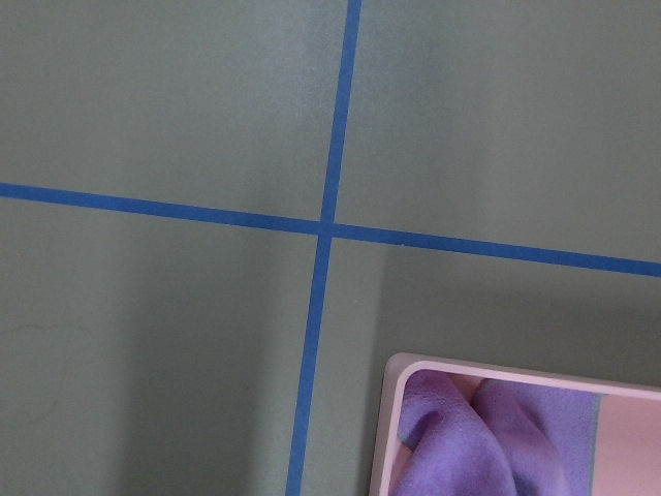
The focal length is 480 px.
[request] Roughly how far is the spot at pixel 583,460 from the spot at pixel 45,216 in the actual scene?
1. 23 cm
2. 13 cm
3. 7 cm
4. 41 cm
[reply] 4
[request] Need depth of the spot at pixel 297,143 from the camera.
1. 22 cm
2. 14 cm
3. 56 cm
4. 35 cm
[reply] 4
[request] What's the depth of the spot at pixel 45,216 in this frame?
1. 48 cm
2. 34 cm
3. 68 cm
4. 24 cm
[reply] 2
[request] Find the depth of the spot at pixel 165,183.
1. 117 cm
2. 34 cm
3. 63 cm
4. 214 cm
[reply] 2
